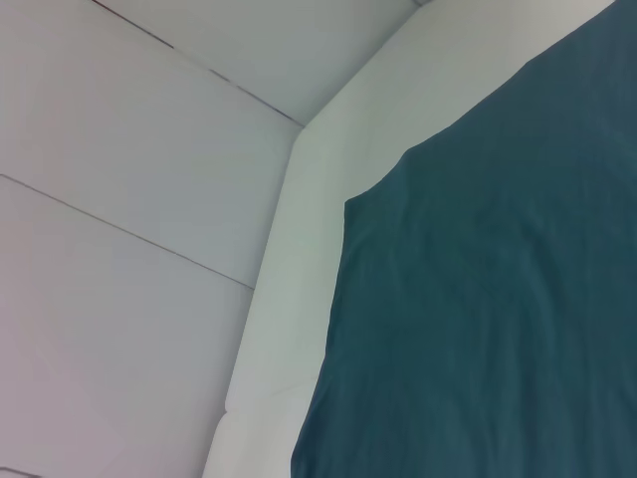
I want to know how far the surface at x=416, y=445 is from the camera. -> The camera sees the surface at x=416, y=445 at a depth of 51 centimeters.
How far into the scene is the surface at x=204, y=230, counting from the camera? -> The z-distance from the camera to the surface at x=204, y=230 is 106 centimeters.
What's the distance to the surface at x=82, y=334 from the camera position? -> The surface at x=82, y=334 is at a depth of 89 centimeters.
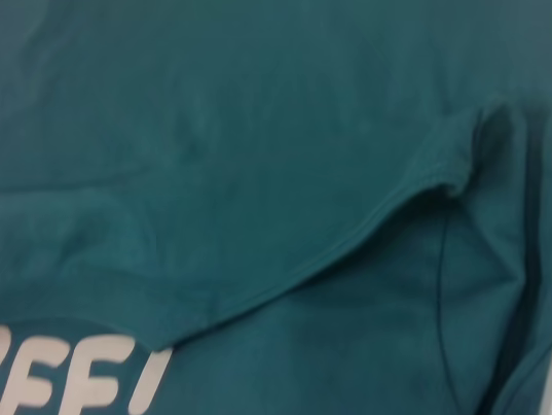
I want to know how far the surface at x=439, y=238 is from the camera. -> The camera sees the surface at x=439, y=238 at a depth of 27 centimeters.
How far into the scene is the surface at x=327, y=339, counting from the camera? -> The z-distance from the camera to the surface at x=327, y=339 is 27 centimeters.
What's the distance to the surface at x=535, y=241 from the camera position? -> The surface at x=535, y=241 is at a depth of 26 centimeters.
